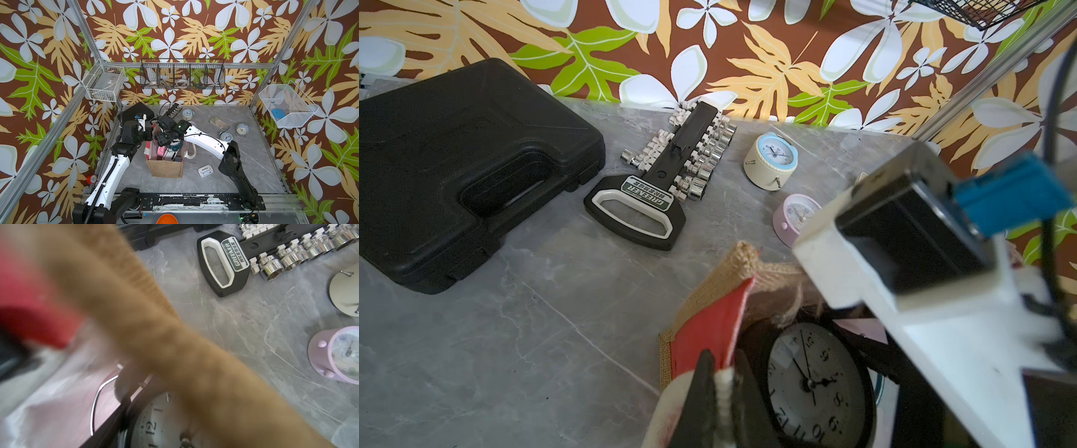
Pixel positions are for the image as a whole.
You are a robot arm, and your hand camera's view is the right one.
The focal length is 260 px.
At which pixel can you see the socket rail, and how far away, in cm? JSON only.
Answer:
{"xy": [672, 158], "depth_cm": 41.4}

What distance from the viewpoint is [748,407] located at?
6.8cm

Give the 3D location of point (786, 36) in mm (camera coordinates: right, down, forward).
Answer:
(123, -312, 454)

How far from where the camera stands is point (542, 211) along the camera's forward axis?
32.9 centimetres

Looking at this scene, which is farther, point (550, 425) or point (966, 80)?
point (966, 80)

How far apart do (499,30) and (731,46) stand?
1.122 ft

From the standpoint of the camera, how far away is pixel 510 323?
10.51 inches

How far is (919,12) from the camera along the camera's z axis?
0.47 meters

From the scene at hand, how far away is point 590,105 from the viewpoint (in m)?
0.44

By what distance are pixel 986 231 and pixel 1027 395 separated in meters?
0.06

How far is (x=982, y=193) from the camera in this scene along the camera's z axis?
0.06 meters

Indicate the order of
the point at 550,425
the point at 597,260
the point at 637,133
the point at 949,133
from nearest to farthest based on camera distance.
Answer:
the point at 550,425 → the point at 597,260 → the point at 637,133 → the point at 949,133

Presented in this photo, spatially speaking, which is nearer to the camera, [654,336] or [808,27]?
[654,336]

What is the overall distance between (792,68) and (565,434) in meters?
0.61

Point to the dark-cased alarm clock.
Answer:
(813,388)

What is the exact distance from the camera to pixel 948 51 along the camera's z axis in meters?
0.56

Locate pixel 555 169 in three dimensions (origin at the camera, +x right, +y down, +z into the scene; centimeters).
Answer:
(-19.3, -6.1, 30.8)

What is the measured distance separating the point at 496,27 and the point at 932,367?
551mm

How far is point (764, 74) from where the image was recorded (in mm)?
509
